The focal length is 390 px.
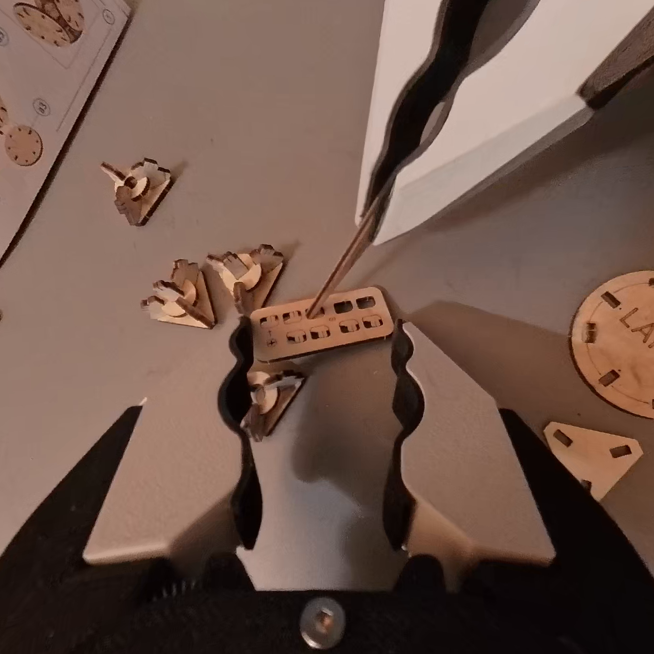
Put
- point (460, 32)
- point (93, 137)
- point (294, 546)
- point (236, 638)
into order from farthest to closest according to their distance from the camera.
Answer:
point (93, 137) → point (294, 546) → point (460, 32) → point (236, 638)

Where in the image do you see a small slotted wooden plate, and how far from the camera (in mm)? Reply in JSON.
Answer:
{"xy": [320, 329], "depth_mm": 149}

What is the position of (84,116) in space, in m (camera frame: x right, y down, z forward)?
(-0.134, -0.114, 0.226)

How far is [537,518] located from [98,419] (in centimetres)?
17.6

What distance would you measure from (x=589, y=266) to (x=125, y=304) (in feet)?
0.652

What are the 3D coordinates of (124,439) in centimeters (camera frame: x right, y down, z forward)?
(-4.3, 2.5, 8.1)

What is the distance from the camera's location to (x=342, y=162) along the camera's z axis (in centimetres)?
18.3

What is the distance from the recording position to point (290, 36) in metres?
0.211

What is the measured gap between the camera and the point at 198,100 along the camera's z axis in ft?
0.696

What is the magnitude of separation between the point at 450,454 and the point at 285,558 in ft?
0.313

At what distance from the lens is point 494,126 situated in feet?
0.301

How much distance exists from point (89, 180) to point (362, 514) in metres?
0.215

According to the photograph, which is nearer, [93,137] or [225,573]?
[225,573]

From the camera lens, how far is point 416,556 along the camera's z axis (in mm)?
58

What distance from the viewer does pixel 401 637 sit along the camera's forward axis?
4.5cm

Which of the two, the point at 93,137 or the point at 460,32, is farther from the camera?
the point at 93,137

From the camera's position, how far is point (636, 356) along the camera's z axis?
0.434ft

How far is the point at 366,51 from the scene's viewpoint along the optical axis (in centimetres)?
19.8
